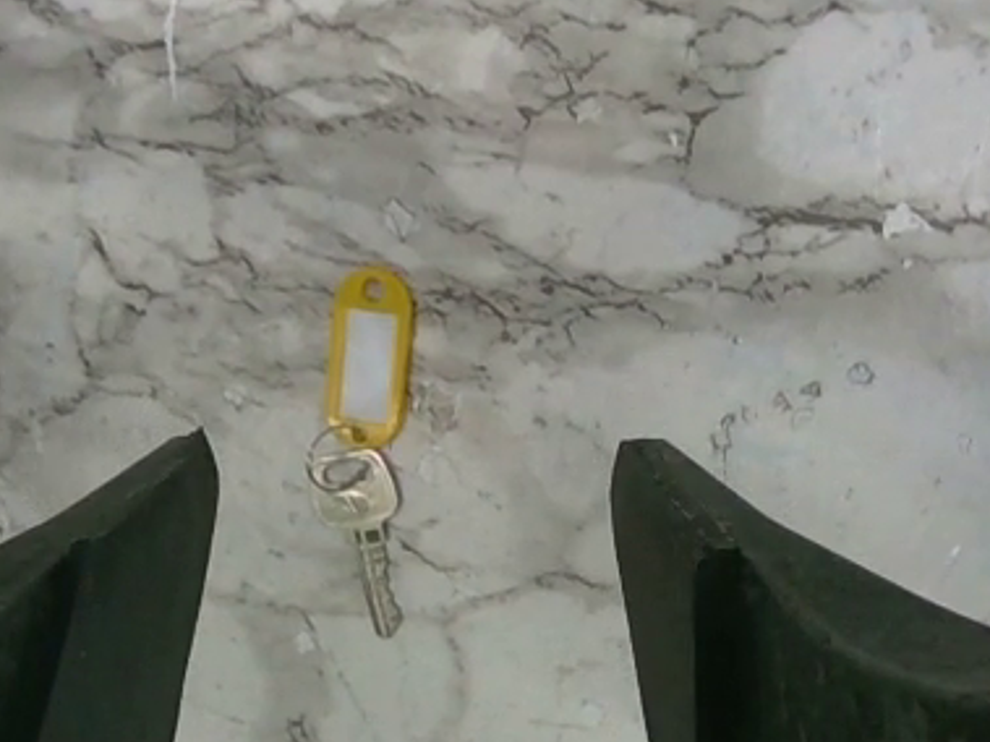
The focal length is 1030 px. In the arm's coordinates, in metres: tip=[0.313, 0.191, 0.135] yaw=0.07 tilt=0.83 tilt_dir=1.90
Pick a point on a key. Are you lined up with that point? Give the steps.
Key: pixel (353, 482)
Where the gripper would land if lowered vertically: (549, 360)
Offset right in the picture ≈ -0.055 m
Offset up in the picture ≈ -0.035 m
Picture right, in the arm's axes = (cos(yaw), sin(yaw)) = (cos(0.07), sin(0.07)) = (0.998, 0.070)
Picture up, in the arm's axes = (-sin(yaw), cos(yaw)) = (-0.070, 0.998)
Move = offset right × picture right + offset up × picture up = -0.055 × (0.998, 0.070) + (-0.035) × (-0.070, 0.998) = (-0.052, -0.039) m
Goal = tip + move = (0.313, 0.191) + (-0.052, -0.039) = (0.261, 0.152) m
Length of the move = √((-0.052)² + (-0.039)²) = 0.065 m
Lined up (within 0.02 m)? 0.065 ≥ 0.02, so no
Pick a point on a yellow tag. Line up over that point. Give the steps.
Yellow tag: pixel (369, 348)
Where the gripper would land if lowered vertically: (549, 360)
Offset right in the picture ≈ -0.049 m
Offset up in the picture ≈ 0.001 m
Picture right, in the arm's axes = (cos(yaw), sin(yaw)) = (cos(0.07), sin(0.07)) = (0.998, 0.070)
Picture up, in the arm's axes = (-sin(yaw), cos(yaw)) = (-0.070, 0.998)
Move = offset right × picture right + offset up × picture up = -0.049 × (0.998, 0.070) + 0.001 × (-0.070, 0.998) = (-0.049, -0.002) m
Goal = tip + move = (0.313, 0.191) + (-0.049, -0.002) = (0.264, 0.189) m
Length of the move = √((-0.049)² + (-0.002)²) = 0.049 m
Lined up to begin with (within 0.02 m)? 0.049 ≥ 0.02, so no
